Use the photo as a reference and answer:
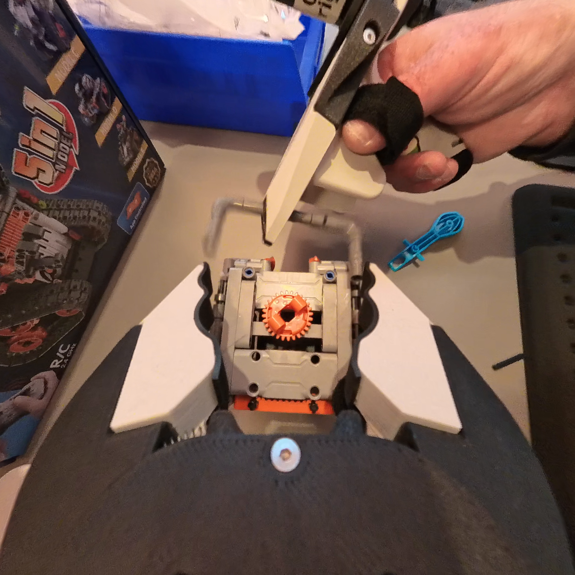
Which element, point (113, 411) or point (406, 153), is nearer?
point (113, 411)

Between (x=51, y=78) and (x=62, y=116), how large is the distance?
2.1 centimetres

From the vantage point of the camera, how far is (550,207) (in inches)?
9.72

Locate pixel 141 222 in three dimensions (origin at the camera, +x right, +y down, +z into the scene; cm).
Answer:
(-16.7, -7.5, 27.6)

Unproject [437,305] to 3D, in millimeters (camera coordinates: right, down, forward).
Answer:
(150, 18, 241)

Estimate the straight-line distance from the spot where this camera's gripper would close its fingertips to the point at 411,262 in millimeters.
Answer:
166

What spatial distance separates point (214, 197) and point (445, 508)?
0.30 metres

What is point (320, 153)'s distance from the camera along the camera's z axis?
0.393 feet

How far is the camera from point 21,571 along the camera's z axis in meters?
0.04

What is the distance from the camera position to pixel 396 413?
0.199ft

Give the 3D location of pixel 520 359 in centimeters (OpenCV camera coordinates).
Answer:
(21.4, 6.6, 22.1)

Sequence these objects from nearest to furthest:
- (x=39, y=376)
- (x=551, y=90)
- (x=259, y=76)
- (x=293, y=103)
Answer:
(x=551, y=90)
(x=39, y=376)
(x=259, y=76)
(x=293, y=103)

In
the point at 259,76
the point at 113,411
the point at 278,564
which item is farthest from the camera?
the point at 259,76

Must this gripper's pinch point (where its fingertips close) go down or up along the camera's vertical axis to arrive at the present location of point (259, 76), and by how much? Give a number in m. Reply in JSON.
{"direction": "up", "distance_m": 0.190}

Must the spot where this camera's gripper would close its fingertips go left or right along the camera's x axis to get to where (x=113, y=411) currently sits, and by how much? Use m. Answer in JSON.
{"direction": "left", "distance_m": 0.044}

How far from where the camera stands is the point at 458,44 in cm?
11.4

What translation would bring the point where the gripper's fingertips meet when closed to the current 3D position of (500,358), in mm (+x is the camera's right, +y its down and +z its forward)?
(199, 82, 74)

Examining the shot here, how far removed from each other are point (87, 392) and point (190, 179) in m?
0.28

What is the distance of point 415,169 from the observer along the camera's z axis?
0.502 ft

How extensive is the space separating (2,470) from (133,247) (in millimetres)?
224

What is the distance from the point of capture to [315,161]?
121 mm

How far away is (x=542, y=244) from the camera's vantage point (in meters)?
0.24

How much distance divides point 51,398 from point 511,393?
421mm

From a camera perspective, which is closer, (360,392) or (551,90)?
(360,392)

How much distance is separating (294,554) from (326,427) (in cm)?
19.6

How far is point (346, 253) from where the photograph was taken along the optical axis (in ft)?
0.85

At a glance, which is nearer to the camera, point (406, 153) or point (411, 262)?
point (406, 153)
